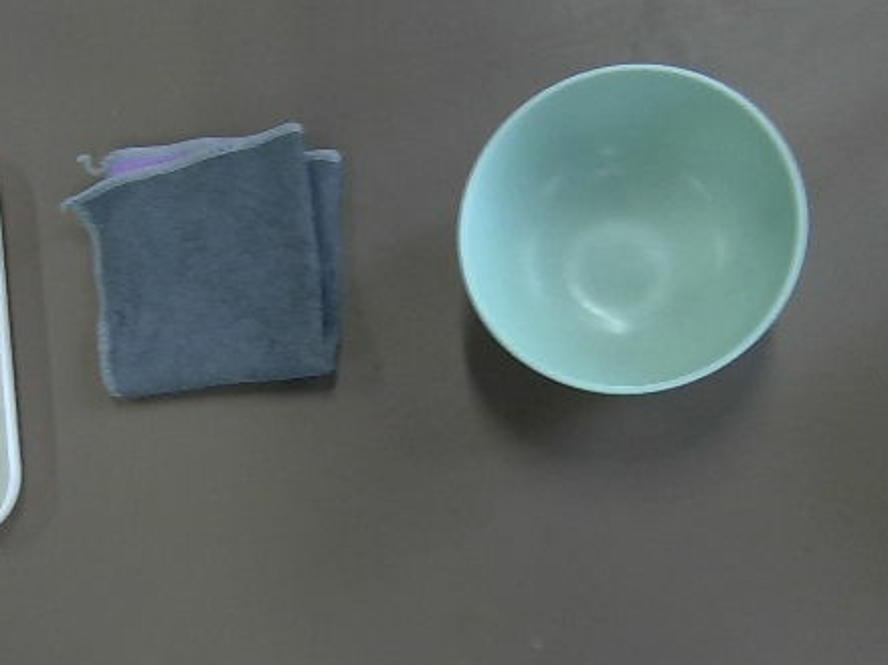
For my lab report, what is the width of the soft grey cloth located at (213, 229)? 13.2 cm
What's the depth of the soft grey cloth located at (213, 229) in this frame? 47.5 cm
